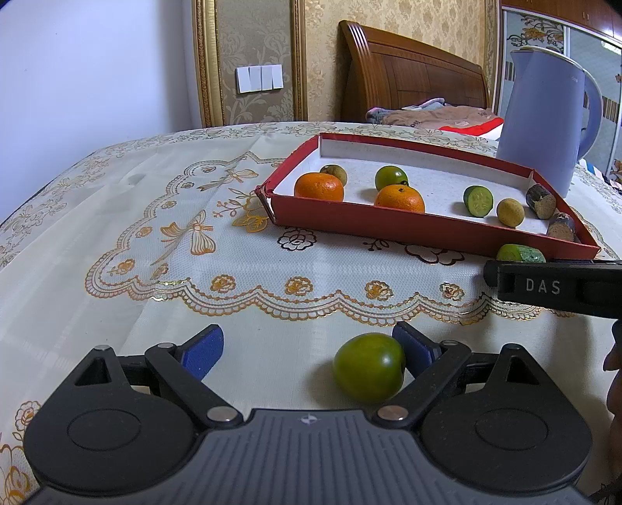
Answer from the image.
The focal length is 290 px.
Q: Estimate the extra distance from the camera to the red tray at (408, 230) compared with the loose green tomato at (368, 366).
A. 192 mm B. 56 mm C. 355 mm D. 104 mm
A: D
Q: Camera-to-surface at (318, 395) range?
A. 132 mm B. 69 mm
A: A
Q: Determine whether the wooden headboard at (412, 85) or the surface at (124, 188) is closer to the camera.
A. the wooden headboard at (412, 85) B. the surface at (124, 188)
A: B
